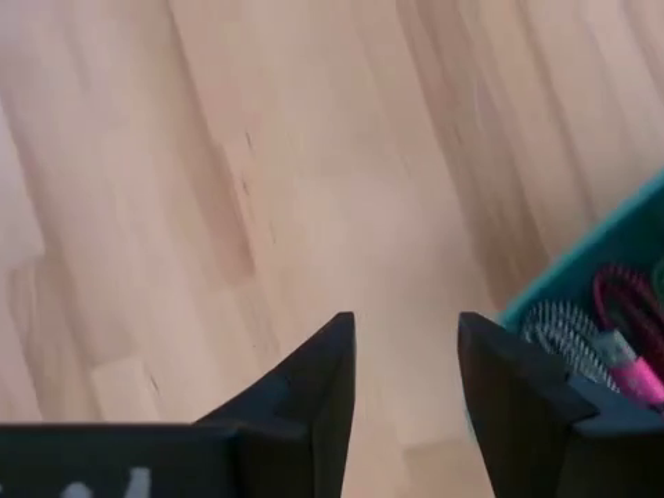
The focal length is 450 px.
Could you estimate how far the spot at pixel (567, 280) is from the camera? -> I'd estimate 7.1 in.
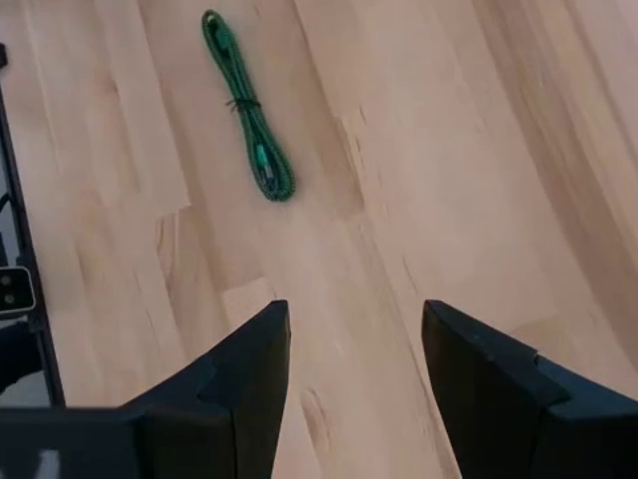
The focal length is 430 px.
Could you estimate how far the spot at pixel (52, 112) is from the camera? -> I'd estimate 17.1 in.
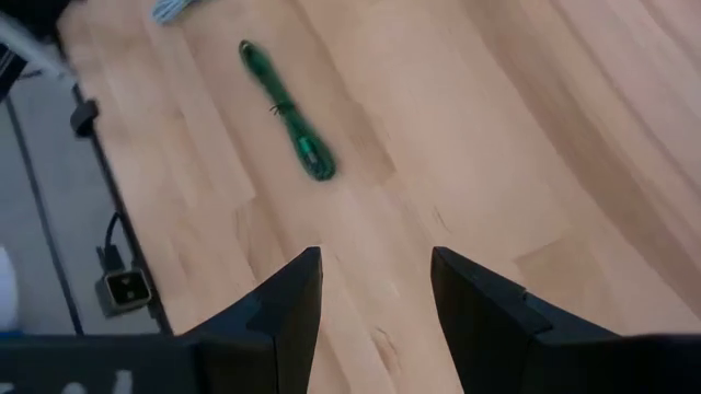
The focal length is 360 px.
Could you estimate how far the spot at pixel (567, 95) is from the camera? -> I'd estimate 9.9 in.
